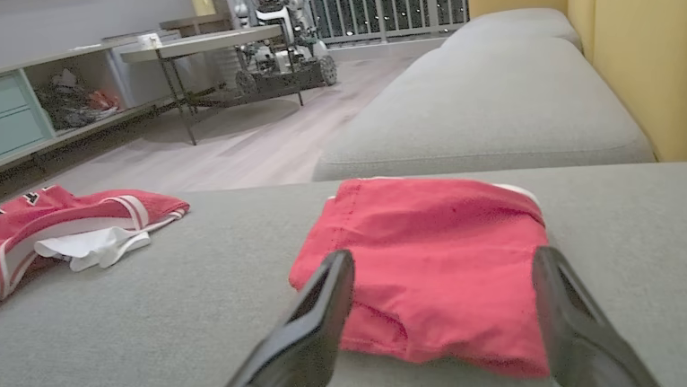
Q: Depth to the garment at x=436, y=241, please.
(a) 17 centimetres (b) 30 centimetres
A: b
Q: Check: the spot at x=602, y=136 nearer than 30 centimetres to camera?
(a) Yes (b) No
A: b
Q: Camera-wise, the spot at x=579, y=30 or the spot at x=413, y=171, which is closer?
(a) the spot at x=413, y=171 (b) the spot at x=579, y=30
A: a
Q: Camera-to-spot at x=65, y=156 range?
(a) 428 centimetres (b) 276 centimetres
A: b
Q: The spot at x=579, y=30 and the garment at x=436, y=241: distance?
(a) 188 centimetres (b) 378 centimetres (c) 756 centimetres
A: a
